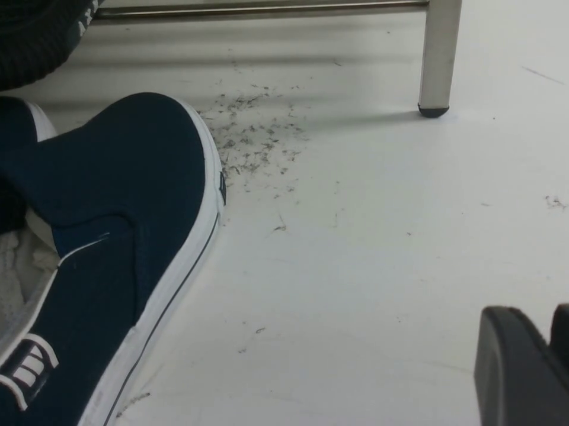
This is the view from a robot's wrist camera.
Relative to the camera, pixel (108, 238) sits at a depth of 0.229 metres.
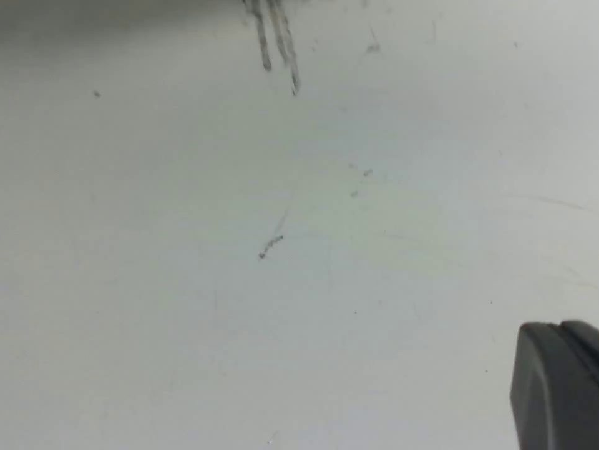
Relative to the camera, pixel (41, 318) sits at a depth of 0.316 metres.
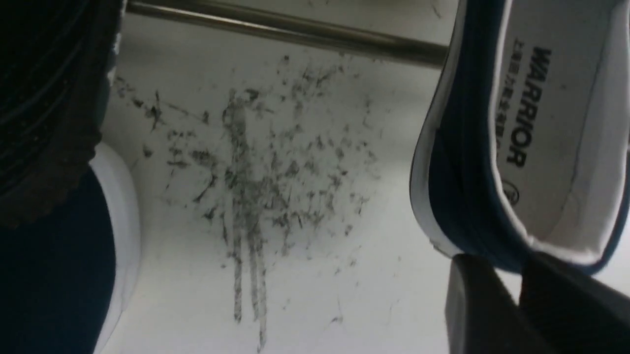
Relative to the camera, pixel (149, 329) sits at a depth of 0.254 metres.
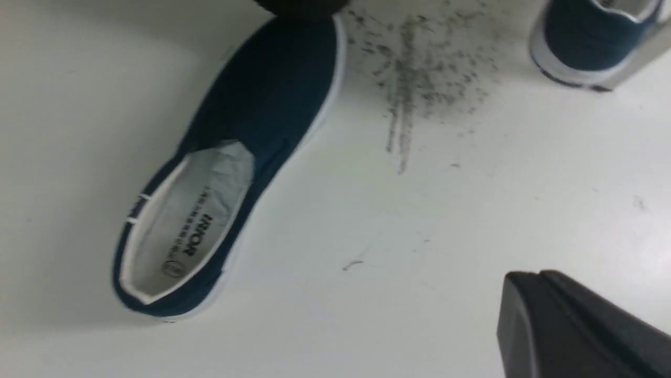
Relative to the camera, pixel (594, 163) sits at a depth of 0.418 metres.
